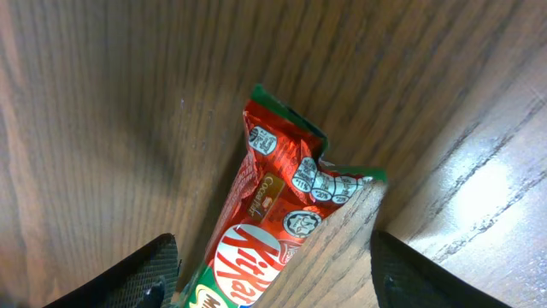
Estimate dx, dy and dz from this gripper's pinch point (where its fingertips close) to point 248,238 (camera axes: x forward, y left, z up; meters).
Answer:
(-0.017, 0.006, 0.011)

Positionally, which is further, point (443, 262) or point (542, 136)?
point (443, 262)

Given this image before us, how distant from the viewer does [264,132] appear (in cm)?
6.8

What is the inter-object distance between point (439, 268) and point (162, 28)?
9.8 centimetres

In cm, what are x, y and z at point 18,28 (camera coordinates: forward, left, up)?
(9.2, 8.4, 4.1)

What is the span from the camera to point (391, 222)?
89 mm

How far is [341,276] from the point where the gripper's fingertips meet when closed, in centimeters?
3.4

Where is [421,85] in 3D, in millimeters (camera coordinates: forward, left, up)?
(68, -37, 16)

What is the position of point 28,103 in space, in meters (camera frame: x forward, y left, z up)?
(0.108, 0.096, 0.019)

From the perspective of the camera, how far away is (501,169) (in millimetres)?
72

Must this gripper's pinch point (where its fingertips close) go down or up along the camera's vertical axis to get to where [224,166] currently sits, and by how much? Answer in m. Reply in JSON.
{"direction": "up", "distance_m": 0.030}

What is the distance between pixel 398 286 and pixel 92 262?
162 mm

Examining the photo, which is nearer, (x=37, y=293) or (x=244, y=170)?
(x=244, y=170)

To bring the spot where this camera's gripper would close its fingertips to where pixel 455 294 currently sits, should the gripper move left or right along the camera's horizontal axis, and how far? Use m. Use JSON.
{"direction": "right", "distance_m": 0.040}

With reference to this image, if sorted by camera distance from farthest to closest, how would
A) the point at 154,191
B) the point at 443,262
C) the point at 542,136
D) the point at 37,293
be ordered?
the point at 37,293 > the point at 154,191 > the point at 443,262 > the point at 542,136

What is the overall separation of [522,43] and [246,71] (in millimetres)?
63

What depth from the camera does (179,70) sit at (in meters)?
0.084

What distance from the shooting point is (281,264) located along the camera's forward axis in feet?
0.261

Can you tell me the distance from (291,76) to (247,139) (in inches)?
0.83

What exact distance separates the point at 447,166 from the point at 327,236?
0.045 m

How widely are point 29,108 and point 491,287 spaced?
181 millimetres

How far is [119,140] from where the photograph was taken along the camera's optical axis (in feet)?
0.343

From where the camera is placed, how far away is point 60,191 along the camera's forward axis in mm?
132

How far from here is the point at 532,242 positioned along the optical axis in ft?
0.261

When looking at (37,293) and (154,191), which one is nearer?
(154,191)

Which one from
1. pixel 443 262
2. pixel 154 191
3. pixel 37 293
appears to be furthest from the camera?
pixel 37 293

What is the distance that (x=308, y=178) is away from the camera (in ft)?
0.218
